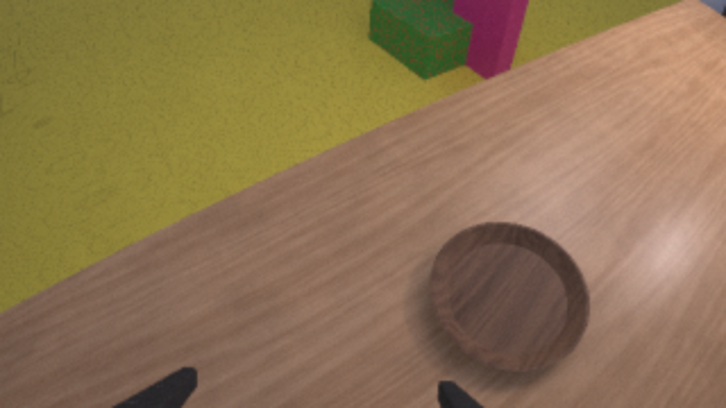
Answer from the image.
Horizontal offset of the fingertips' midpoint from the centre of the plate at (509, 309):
20.5 centimeters
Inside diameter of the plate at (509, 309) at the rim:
14.2 centimeters
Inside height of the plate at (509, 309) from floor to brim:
1.0 centimeters
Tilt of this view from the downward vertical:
39°
